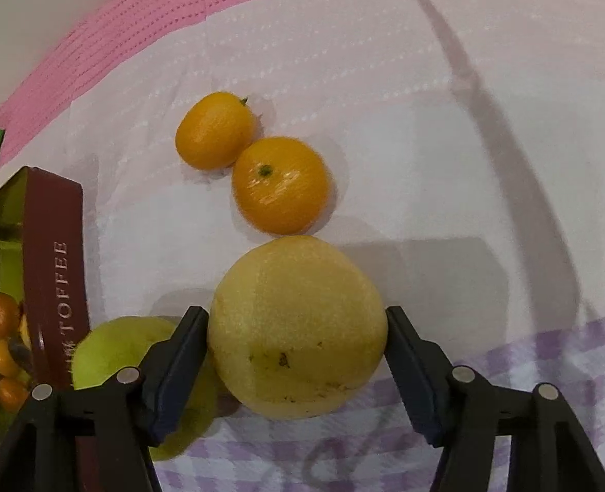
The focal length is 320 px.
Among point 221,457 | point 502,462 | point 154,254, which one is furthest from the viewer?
point 154,254

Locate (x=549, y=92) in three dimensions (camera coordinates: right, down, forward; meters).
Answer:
(0.122, -0.072, 0.106)

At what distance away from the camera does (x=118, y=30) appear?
212 millimetres

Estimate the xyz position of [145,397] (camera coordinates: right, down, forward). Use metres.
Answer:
(-0.039, 0.039, 0.066)

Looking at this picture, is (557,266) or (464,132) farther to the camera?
(464,132)

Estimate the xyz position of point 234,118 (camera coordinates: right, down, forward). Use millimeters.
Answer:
(-30, -55, 127)

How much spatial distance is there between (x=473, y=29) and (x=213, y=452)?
0.844 ft

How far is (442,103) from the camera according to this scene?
4.95 inches

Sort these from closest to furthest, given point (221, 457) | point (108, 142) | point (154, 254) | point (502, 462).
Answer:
point (502, 462) → point (221, 457) → point (154, 254) → point (108, 142)

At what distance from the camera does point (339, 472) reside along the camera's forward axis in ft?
0.373

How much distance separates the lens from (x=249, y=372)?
0.278 feet

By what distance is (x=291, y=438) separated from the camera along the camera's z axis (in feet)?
0.399

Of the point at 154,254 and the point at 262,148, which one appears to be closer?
the point at 262,148

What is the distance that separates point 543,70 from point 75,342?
0.310 m

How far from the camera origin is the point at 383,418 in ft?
0.373

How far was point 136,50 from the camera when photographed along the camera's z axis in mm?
195

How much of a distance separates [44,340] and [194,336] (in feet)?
0.405

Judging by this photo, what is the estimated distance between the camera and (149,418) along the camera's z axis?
2.47 inches

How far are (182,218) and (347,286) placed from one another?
10.2 cm

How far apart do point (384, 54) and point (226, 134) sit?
0.091 metres

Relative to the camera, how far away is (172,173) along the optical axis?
0.161m

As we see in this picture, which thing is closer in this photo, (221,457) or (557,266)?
(557,266)

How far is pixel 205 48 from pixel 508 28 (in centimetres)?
18.9
